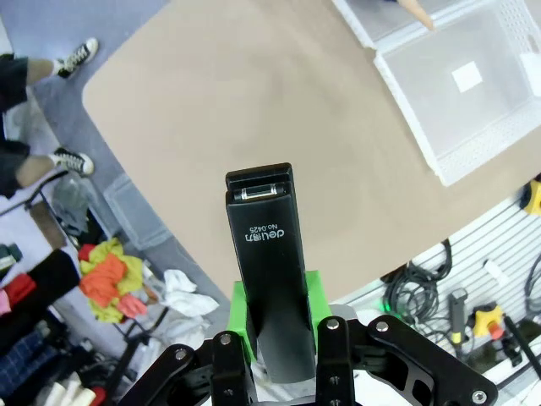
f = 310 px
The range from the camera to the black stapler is 128 mm.
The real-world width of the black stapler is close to 28 mm.
